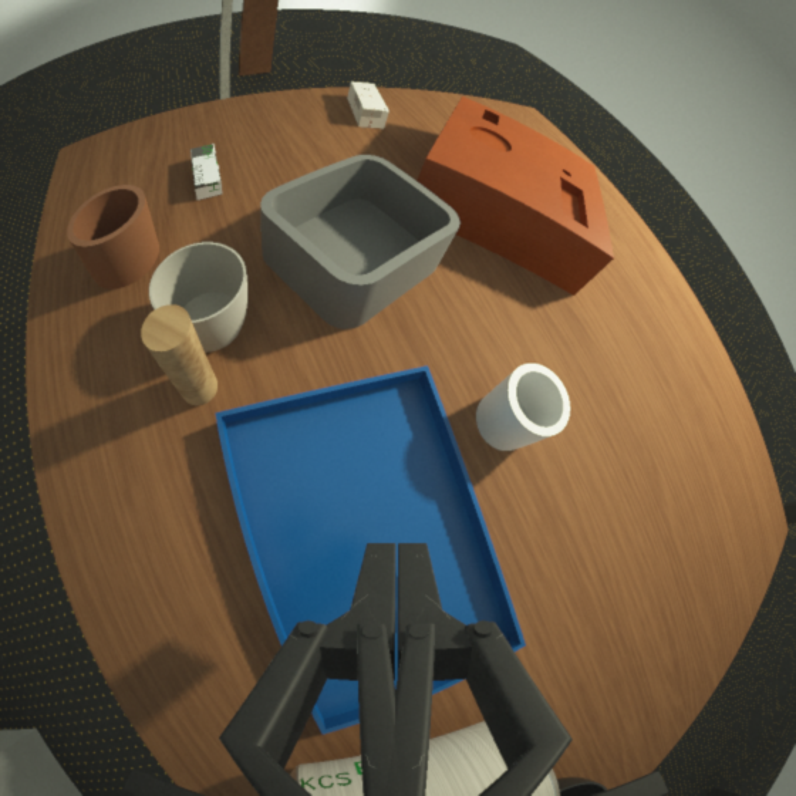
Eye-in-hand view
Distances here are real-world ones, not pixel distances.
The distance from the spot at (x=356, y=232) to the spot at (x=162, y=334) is 158 millimetres.
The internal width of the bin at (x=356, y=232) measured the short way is 78 millimetres.
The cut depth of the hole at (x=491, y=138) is 4 millimetres.
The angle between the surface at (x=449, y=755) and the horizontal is 81 degrees.
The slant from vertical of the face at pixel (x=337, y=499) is 90 degrees.
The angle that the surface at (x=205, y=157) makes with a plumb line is 90 degrees.
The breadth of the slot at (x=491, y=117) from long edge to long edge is 16 millimetres.
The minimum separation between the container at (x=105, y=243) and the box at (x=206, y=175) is 44 millimetres.
